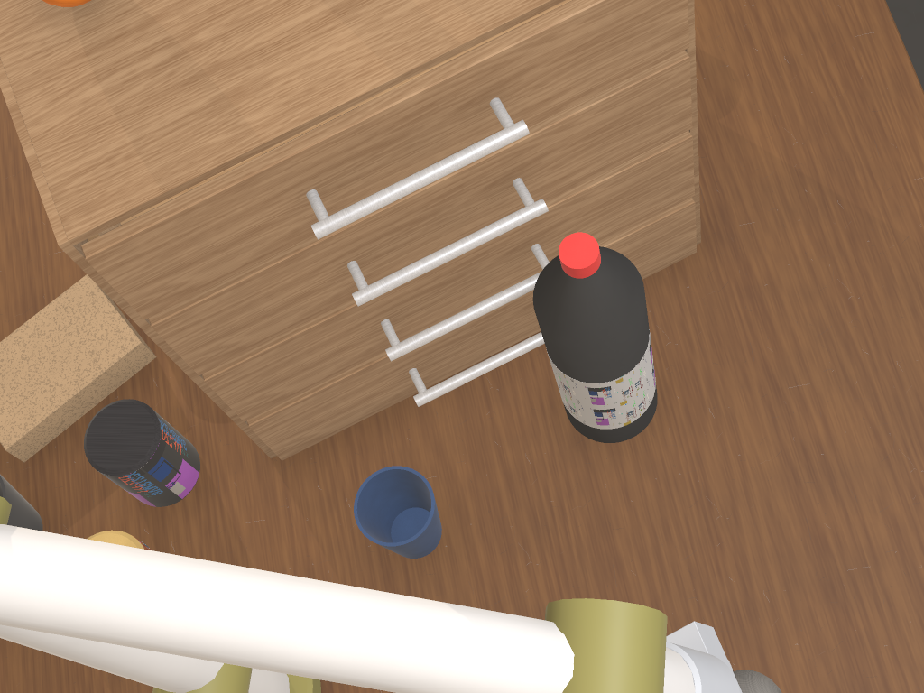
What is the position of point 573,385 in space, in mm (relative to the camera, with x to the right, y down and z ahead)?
(94, 33, 1115)

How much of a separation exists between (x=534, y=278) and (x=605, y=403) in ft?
0.412

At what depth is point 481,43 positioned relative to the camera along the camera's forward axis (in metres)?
1.012

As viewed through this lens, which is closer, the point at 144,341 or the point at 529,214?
the point at 529,214

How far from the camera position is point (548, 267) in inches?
40.83

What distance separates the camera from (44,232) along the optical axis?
1.441 meters

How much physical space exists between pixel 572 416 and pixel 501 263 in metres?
0.171

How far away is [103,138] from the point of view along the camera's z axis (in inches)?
35.59

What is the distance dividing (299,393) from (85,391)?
270mm

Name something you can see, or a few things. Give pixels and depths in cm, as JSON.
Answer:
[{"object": "can", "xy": [142, 453], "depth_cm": 119.3}, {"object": "bottle", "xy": [597, 338], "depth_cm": 101.8}]

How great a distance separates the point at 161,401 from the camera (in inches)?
52.54

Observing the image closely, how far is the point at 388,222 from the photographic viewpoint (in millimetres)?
1002

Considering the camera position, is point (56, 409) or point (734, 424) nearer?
point (734, 424)

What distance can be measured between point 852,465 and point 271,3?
0.649m

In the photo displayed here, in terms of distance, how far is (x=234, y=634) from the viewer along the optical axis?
74.1 cm

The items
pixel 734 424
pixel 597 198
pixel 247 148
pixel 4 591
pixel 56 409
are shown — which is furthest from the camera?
pixel 56 409

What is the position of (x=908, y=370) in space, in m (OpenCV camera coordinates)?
(0.408, 0.022, 1.210)

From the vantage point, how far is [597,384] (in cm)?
109.6
